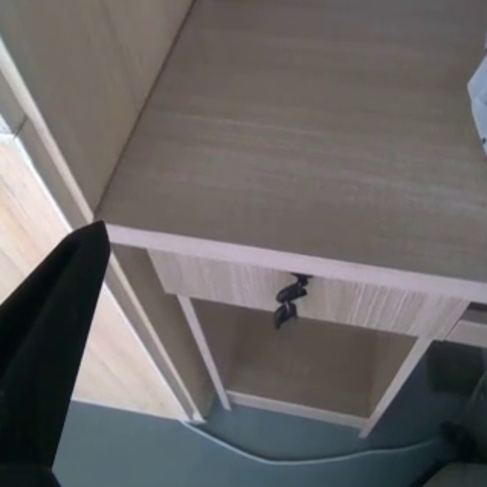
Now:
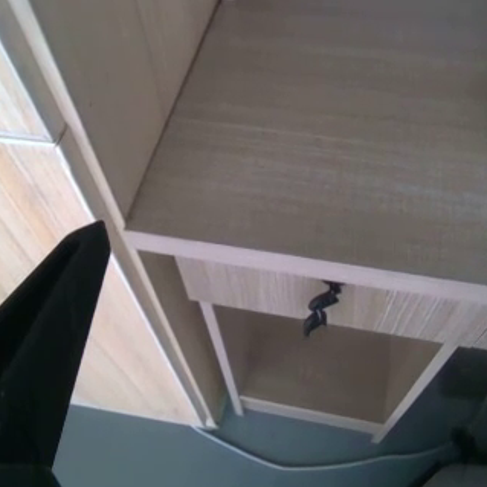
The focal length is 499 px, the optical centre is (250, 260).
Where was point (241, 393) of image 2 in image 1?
[228, 387]
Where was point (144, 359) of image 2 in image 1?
[125, 352]
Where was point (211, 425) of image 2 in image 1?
[198, 419]
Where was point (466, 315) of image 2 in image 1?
[435, 307]
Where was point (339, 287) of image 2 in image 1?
[307, 280]
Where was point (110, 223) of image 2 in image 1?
[79, 215]
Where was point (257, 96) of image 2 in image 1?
[230, 90]
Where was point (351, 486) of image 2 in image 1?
[338, 480]
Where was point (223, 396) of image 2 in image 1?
[210, 390]
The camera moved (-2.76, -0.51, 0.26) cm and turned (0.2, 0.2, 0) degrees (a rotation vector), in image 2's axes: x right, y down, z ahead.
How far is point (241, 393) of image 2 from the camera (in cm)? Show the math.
Same point in image 1: (228, 387)
Lens distortion: small
With the camera's turn undone = (228, 387) rotated by (-0.2, -0.2, 0) degrees = (226, 389)
Parallax in x = 226 - 241 = -15 px
Pixels from centre = 226 - 250 = -24 px
Depth = (focal length × move right - pixels from centre × move ahead) / parallax = (499 × (-2.76) - (-24) × 0.26) / (-15) = (-1377.24 - (-6.24)) / (-15) = -1371 / (-15) = 91.4 cm
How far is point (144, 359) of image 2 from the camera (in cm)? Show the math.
Same point in image 1: (125, 352)
Lens distortion: small
With the camera's turn undone = (125, 352) rotated by (-0.2, -0.2, 0) degrees = (123, 354)
Parallax in x = 123 - 144 = -21 px
Pixels from centre = 123 - 250 = -127 px
Depth = (focal length × move right - pixels from centre × move ahead) / parallax = (499 × (-2.76) - (-127) × 0.26) / (-21) = (-1377.24 - (-33.02)) / (-21) = -1344.22 / (-21) = 64.0 cm
